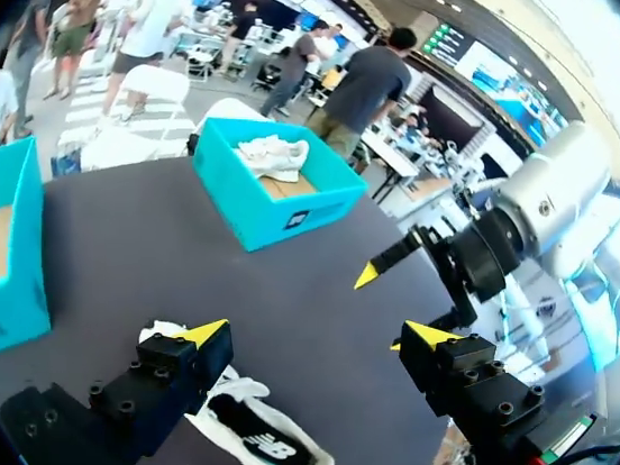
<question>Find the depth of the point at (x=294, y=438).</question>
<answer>8.3 inches</answer>
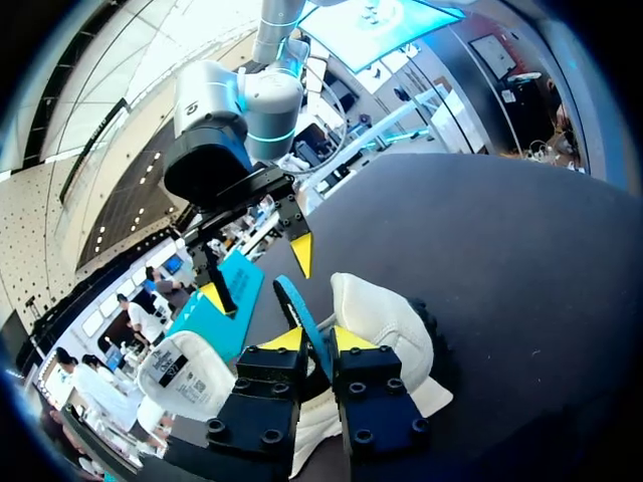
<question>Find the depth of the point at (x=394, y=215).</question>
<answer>15.4 inches</answer>
